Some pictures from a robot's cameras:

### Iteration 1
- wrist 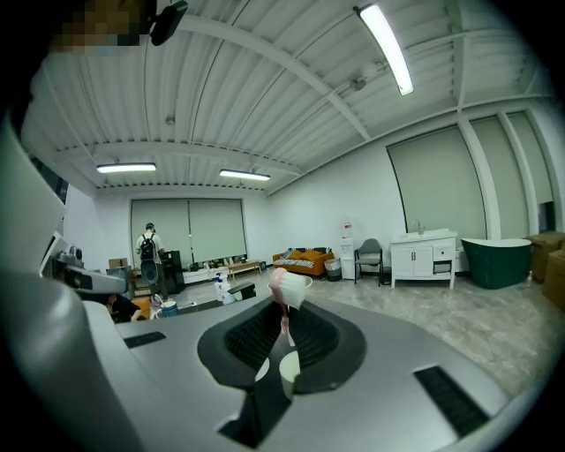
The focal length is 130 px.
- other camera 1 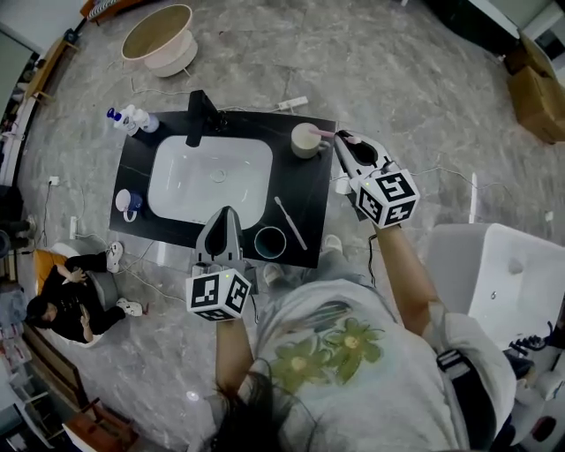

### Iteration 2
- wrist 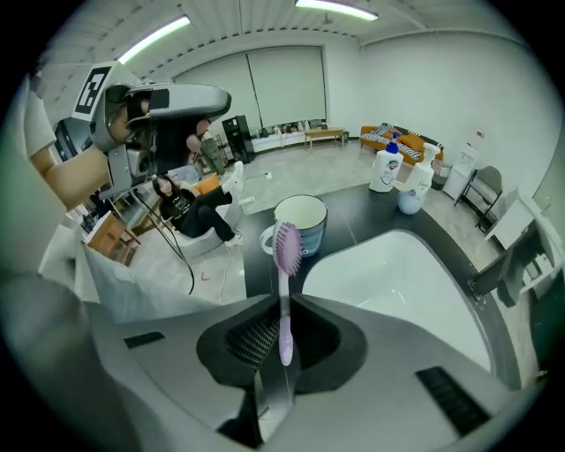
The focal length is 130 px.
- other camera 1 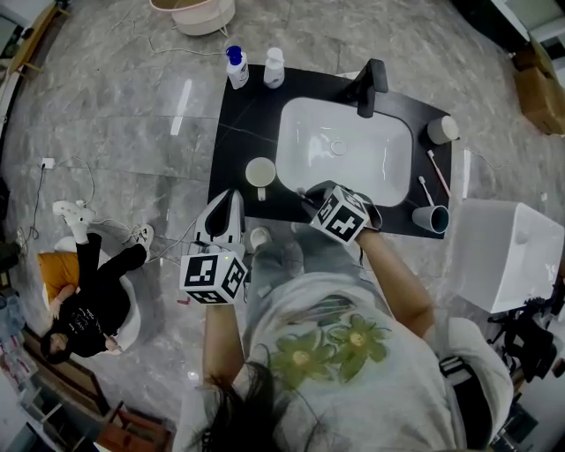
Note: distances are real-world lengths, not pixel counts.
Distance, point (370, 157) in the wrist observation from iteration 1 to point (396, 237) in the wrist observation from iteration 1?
They're about 1.73 m apart.
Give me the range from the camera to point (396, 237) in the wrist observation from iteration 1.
Around 2.04 m.
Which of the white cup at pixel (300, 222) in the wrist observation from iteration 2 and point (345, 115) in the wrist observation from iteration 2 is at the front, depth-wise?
The white cup at pixel (300, 222) in the wrist observation from iteration 2, by the look of it.
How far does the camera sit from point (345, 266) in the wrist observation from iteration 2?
0.25 m.
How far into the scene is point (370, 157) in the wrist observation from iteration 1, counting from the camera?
Approximately 2.36 m.
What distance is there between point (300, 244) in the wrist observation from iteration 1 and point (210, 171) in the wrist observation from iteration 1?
Roughly 3.29 m in a straight line.
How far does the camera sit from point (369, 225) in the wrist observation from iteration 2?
Approximately 0.28 m.
